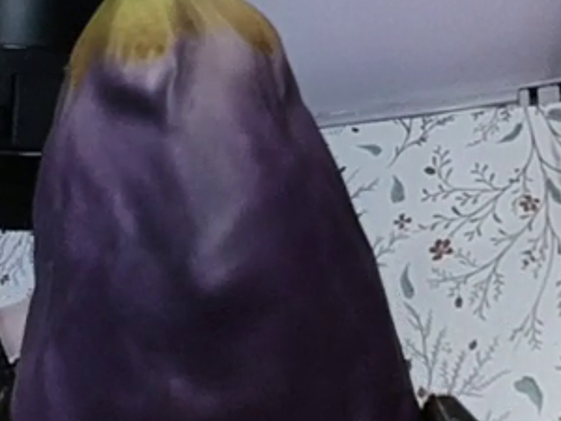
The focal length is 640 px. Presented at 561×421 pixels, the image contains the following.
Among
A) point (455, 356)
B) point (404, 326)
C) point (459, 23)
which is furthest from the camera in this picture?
point (459, 23)

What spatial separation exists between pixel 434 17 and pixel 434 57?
4.7 cm

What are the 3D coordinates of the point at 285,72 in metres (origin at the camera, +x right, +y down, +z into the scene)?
(0.001, -0.019, 0.086)

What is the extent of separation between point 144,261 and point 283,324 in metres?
0.018

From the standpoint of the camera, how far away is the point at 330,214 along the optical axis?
83 mm

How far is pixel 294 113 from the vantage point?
8.5cm

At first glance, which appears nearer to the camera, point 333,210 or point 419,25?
point 333,210

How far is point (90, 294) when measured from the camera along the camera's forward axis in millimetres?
75

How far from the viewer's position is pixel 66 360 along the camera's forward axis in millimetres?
75

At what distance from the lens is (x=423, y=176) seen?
0.533m

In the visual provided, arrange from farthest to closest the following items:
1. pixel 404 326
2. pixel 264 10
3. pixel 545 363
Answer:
pixel 264 10 > pixel 404 326 > pixel 545 363

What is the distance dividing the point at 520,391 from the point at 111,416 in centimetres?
37.0

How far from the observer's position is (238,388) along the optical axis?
7.4 cm

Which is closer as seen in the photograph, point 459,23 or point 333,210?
point 333,210

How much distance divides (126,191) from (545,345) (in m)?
0.387

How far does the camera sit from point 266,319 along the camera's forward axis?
0.246 feet

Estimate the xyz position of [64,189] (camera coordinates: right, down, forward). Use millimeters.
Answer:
(-28, -2, 79)

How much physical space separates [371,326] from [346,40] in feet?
1.848

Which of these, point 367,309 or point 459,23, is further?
point 459,23

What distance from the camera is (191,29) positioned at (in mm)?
81

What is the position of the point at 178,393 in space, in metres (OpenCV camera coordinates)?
(-0.012, 0.022, 0.073)

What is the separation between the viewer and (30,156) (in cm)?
15.0
